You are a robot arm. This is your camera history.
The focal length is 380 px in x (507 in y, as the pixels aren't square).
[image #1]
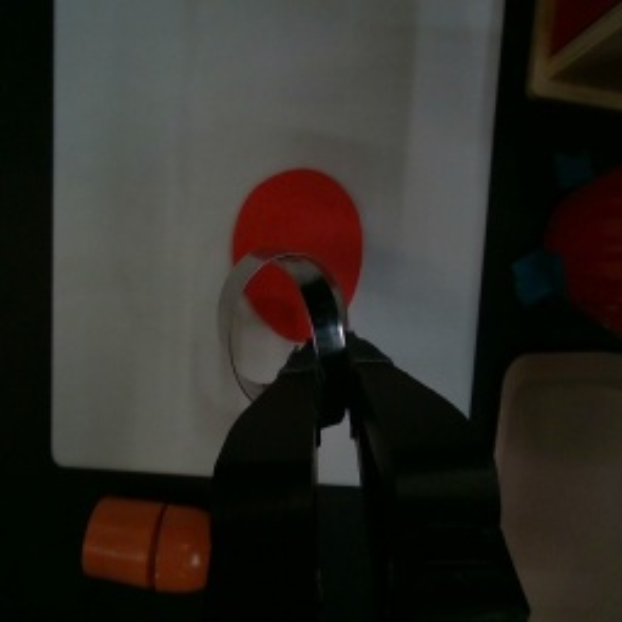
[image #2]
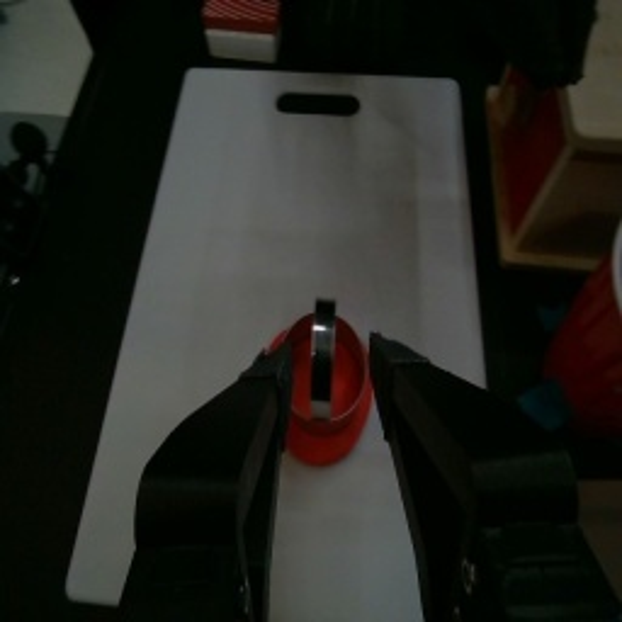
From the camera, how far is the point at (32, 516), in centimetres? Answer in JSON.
{"answer_cm": 25.0}
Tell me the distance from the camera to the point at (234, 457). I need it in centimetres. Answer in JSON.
{"answer_cm": 7.6}
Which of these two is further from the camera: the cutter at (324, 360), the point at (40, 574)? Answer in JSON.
{"answer": "point at (40, 574)"}
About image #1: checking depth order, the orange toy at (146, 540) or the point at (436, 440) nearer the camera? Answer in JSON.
{"answer": "point at (436, 440)"}
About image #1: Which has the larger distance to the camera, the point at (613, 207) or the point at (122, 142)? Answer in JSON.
{"answer": "point at (122, 142)"}
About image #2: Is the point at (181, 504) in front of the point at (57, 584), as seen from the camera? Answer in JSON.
{"answer": true}
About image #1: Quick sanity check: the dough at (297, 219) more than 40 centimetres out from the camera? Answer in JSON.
{"answer": false}
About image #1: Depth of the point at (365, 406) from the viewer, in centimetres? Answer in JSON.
{"answer_cm": 9.4}
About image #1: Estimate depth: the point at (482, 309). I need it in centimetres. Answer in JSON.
{"answer_cm": 26.3}
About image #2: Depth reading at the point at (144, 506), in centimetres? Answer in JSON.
{"answer_cm": 7.0}
